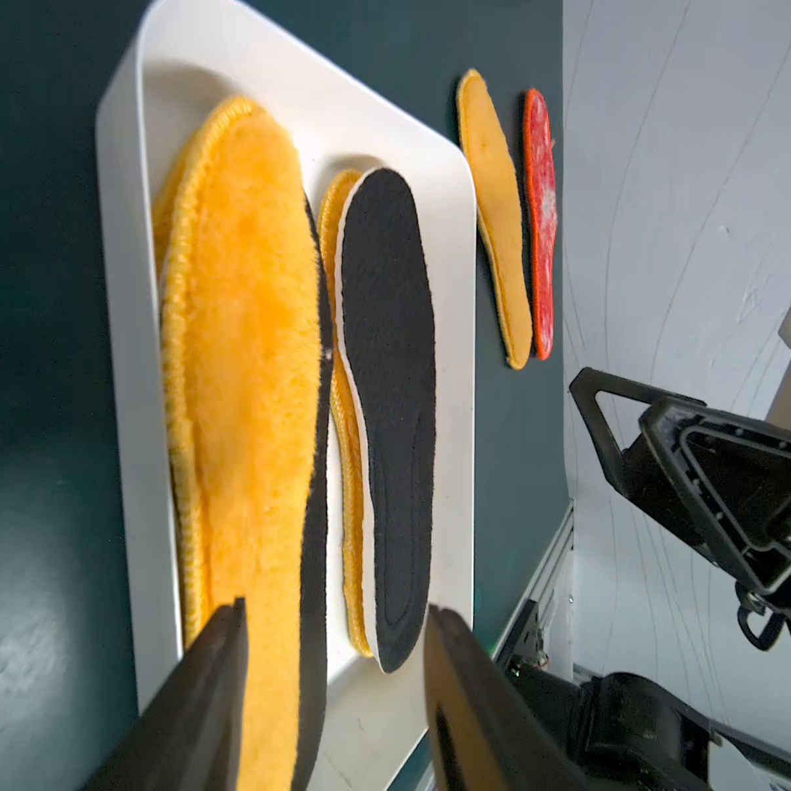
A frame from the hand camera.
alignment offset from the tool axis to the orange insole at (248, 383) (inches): left by 1.1; up by 1.2
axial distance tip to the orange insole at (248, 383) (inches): 2.1
